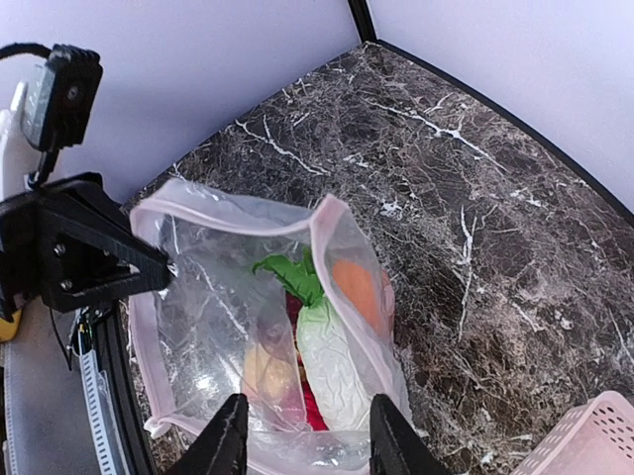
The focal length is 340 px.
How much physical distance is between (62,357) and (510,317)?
2.454 feet

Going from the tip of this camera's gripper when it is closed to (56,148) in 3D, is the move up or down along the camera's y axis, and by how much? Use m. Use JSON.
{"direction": "up", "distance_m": 0.099}

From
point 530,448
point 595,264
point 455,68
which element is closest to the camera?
point 530,448

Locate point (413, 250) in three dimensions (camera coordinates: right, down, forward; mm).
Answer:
(127, 15, 397)

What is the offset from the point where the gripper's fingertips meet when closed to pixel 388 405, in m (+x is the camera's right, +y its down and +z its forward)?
(0.022, -0.006, -0.009)

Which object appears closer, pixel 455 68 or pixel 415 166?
pixel 415 166

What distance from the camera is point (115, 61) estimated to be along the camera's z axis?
50.4cm

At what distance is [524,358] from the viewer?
29.0 cm

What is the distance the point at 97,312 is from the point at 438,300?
0.553 meters

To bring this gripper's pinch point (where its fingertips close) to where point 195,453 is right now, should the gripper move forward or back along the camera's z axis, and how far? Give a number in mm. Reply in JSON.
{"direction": "back", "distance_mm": 33}

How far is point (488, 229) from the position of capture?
1.226 ft

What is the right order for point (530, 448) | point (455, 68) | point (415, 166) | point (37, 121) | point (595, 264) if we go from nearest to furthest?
point (37, 121) < point (530, 448) < point (595, 264) < point (415, 166) < point (455, 68)

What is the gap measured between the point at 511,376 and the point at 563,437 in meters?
0.103

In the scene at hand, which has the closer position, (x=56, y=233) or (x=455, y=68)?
(x=56, y=233)

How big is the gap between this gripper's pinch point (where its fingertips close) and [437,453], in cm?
27.9

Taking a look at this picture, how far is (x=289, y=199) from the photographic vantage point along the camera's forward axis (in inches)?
19.98

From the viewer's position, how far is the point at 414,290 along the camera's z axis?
37.4cm

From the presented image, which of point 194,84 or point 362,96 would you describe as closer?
point 362,96

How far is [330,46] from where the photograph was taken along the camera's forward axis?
0.690 meters

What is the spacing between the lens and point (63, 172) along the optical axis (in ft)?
1.892

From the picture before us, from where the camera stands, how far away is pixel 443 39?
492mm

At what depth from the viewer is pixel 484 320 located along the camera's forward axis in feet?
1.073

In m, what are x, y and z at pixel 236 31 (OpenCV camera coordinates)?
(-0.142, -0.411, 0.578)

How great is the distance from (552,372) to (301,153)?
473 millimetres

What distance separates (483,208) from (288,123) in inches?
14.78

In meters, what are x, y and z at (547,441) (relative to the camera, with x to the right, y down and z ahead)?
(0.221, 0.188, 0.220)

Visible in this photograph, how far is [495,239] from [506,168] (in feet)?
0.371
